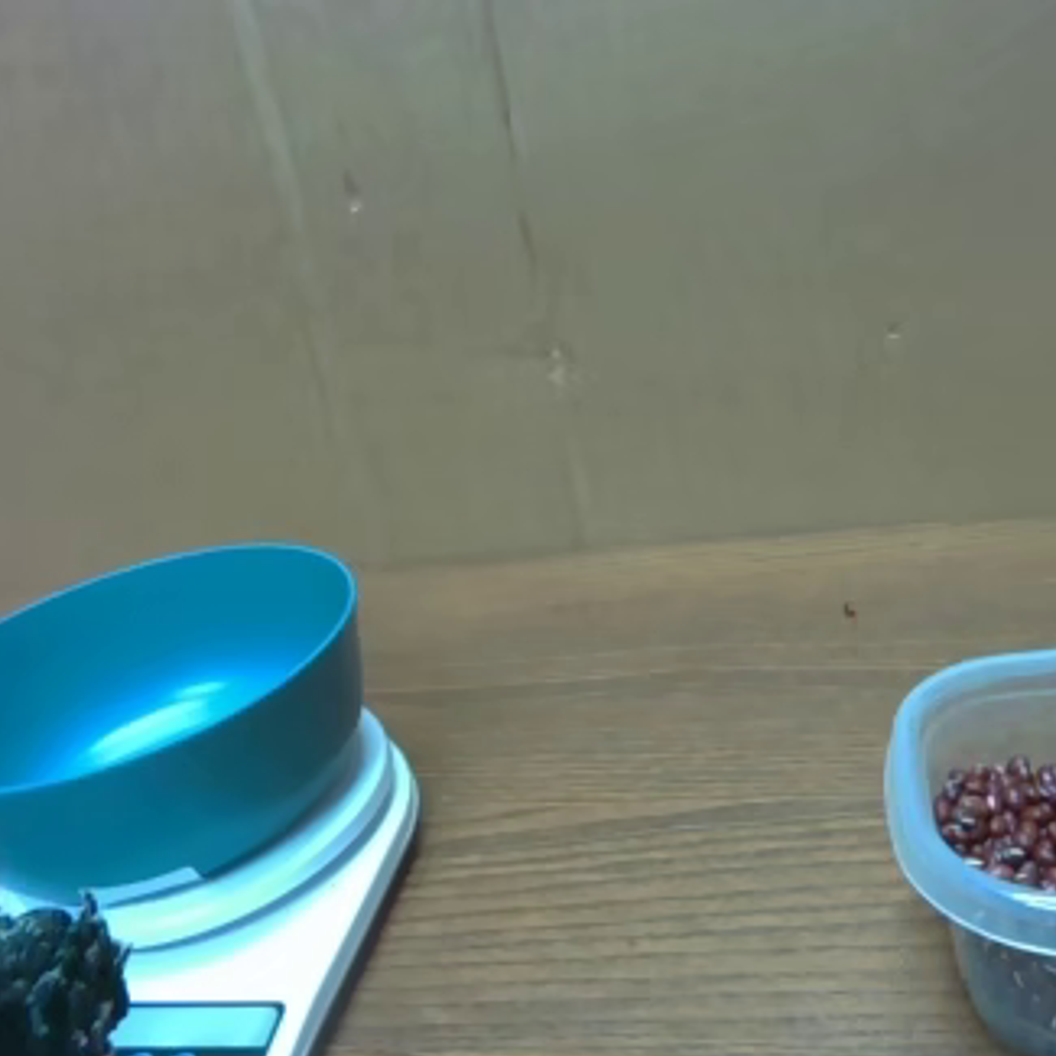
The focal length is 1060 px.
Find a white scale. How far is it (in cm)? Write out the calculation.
Position in the image: (248, 937)
Edges: (124, 893), (340, 992)
Span in pixels = √((340 - 124)² + (992 - 893)²) = 238 px
True span ≈ 7.8 cm
Distance from the camera = focal length × true span / span in pixels = 1060 × 7.8 / 238 = 34.7 cm
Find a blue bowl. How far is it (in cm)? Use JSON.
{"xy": [53, 716], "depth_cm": 42.1}
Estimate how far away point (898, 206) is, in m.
0.543
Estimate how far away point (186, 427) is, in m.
0.667
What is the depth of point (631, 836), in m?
0.401
